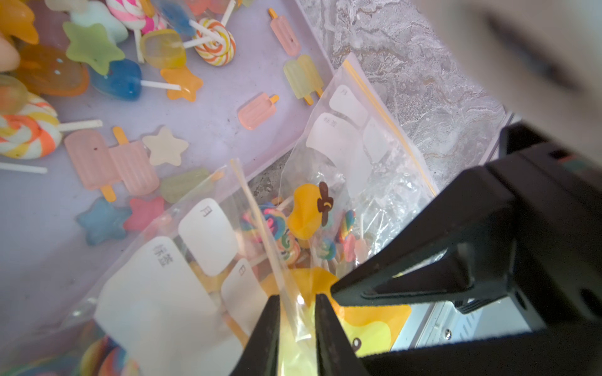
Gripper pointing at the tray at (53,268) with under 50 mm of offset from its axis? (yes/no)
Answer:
no
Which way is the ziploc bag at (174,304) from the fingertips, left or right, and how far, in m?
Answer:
left: 0.045
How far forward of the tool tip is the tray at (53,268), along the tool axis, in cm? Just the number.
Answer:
0.9
